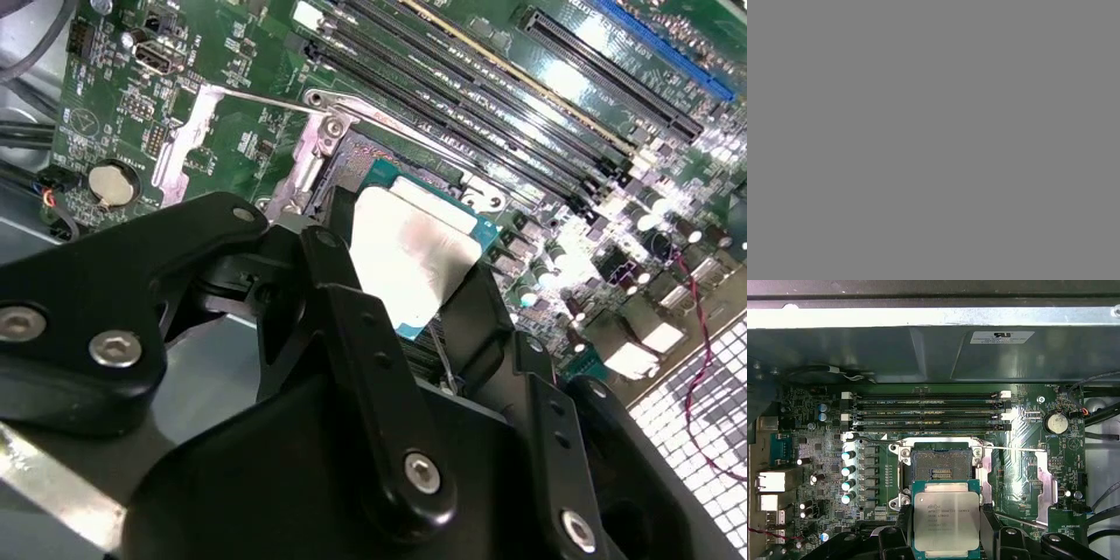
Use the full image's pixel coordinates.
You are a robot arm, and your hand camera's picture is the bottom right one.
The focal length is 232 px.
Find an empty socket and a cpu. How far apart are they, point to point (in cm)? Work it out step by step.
Empty socket: pixel (939, 468), depth ~ 22.4 cm
Cpu: pixel (946, 519), depth ~ 14.9 cm
Gap in the image plane ~ 1.9 cm
Depth gap = 22.4 - 14.9 = 7.5 cm
Total distance = sqrt(gap in the image plane**2 + depth gap**2) = sqrt(1.9**2 + 7.5**2) = 7.7 cm
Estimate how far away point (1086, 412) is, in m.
0.209
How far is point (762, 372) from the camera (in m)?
0.168
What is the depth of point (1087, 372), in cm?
19.4
